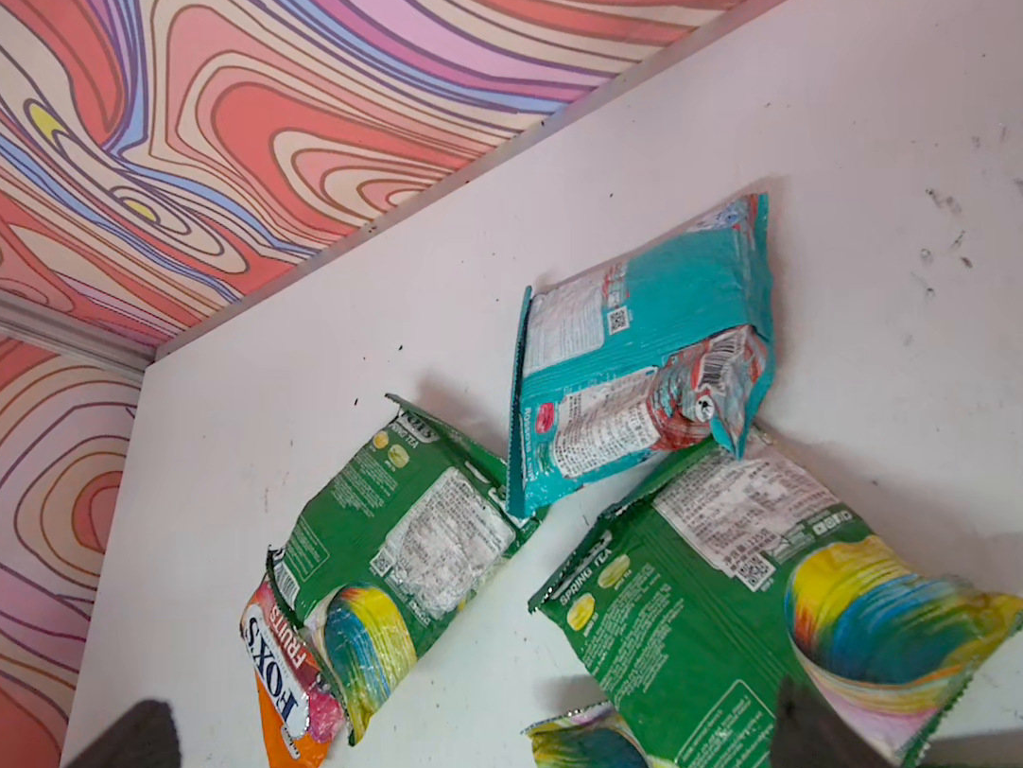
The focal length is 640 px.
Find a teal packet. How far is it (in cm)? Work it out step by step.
Location: (643, 346)
Opposite edges: (512, 391), (772, 316)
Span in the image = sqrt((772 - 512)**2 + (391 - 316)**2) = 271 px
True span ~ 14.3 cm
Distance = focal length * true span / span in the image = 640 * 14.3 / 271 = 33.8 cm
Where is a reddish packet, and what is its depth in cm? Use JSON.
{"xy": [303, 713], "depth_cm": 40.1}
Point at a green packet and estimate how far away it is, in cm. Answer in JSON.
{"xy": [403, 535], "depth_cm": 37.3}
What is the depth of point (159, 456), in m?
0.714
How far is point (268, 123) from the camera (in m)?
0.522
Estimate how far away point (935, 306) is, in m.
0.273
